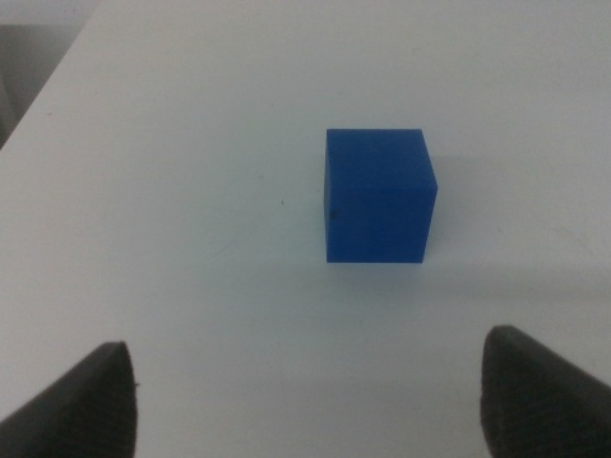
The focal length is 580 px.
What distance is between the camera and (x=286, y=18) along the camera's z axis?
0.519m

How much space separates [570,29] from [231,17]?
293 millimetres

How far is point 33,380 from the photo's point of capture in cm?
24.0

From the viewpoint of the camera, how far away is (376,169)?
10.37 inches

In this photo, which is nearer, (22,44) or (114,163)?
(114,163)

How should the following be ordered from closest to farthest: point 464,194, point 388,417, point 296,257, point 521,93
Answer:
point 388,417
point 296,257
point 464,194
point 521,93

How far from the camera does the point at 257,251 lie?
11.65 inches

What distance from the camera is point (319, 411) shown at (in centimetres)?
22.8

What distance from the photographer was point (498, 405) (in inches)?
4.35

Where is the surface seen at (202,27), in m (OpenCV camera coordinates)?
(-0.090, -0.176, 0.506)

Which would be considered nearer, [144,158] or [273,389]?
[273,389]

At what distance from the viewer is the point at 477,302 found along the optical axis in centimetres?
26.9

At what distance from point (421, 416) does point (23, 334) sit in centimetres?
17.6

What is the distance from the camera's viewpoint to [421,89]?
41.8 centimetres

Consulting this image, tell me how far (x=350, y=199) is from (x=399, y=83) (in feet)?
0.652

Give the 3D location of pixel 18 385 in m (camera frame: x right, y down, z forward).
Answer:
(-0.118, 0.065, 0.238)

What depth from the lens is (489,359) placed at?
0.371 feet

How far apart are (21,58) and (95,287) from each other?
1.499 ft

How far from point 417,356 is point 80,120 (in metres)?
0.277

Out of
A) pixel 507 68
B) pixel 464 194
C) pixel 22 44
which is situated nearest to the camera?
pixel 464 194

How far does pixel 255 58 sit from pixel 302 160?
146 mm

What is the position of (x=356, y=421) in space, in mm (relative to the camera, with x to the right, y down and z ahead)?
(20, 75, 225)

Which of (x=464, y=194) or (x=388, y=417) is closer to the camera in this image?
(x=388, y=417)
